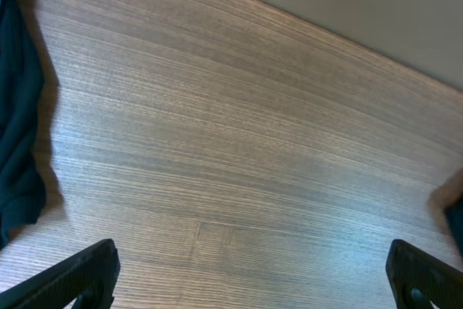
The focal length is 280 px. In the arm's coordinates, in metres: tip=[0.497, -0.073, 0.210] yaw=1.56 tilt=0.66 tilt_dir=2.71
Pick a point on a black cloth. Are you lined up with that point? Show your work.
Black cloth: at (13, 188)
Going straight down, the gripper lands at: (192, 212)
Offset right in the image ≈ -0.154 m
Offset up in the image ≈ 0.022 m
Image right, in the arm's axes = (cos(yaw), sin(yaw)) = (cos(1.56), sin(1.56)) = (0.011, 1.000)
Image up, in the arm's axes = (-sin(yaw), cos(yaw)) = (-1.000, 0.011)
Move = offset right × image right + offset up × image up = -0.154 × (0.011, 1.000) + 0.022 × (-1.000, 0.011) = (-0.024, -0.154) m
Goal = tip + move = (0.497, -0.073) + (-0.024, -0.154) = (0.473, -0.227) m
Length of the move = √((-0.024)² + (-0.154)²) = 0.156 m
Lined up (within 0.02 m)? 0.156 ≥ 0.02, so no
